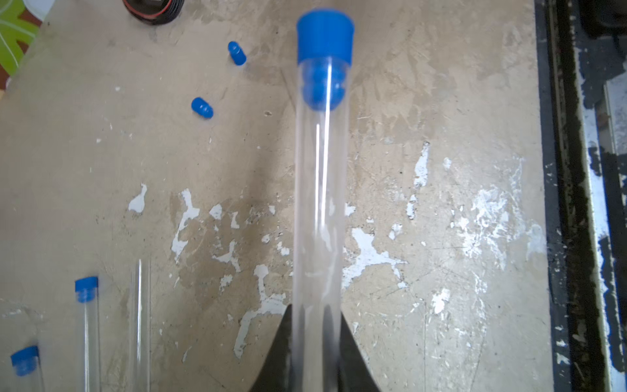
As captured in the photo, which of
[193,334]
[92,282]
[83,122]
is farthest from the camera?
[83,122]

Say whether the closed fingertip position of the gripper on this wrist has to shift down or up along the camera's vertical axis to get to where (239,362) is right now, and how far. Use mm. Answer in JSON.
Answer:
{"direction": "down", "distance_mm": 82}

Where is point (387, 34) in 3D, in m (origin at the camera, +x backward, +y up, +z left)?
(-0.238, 0.161, -0.081)

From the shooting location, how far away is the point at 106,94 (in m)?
0.295

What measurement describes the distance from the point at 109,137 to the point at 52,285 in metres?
0.164

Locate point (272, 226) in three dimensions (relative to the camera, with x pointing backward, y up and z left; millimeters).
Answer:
(-207, -29, 37)

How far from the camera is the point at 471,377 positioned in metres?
0.154

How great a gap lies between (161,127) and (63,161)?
0.465 feet

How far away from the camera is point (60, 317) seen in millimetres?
224

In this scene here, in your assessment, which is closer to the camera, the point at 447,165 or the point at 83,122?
the point at 447,165

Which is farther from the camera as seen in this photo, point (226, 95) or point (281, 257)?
point (226, 95)

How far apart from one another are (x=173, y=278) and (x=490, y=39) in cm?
37.8

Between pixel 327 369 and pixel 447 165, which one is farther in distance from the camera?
pixel 447 165

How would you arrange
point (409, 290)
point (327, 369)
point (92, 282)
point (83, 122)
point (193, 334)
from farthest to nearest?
1. point (83, 122)
2. point (92, 282)
3. point (193, 334)
4. point (409, 290)
5. point (327, 369)

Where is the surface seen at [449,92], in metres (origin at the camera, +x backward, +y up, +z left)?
(-0.209, 0.090, -0.130)

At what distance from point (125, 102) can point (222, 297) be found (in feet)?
0.887

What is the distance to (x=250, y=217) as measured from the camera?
0.701 ft

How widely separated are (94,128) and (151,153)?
0.105 metres

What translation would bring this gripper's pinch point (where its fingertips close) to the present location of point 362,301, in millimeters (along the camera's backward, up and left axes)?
(-83, -31, -41)

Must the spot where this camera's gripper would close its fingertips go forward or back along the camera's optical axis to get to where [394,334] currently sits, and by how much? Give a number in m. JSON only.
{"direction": "forward", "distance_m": 0.074}

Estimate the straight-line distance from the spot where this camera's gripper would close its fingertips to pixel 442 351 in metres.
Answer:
0.129

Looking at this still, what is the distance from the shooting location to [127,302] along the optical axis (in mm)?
215

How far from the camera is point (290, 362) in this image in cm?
6.6

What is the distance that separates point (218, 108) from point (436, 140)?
0.232 meters

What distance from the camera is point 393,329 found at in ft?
0.557

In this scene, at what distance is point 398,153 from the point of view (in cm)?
20.3

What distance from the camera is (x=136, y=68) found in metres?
0.298
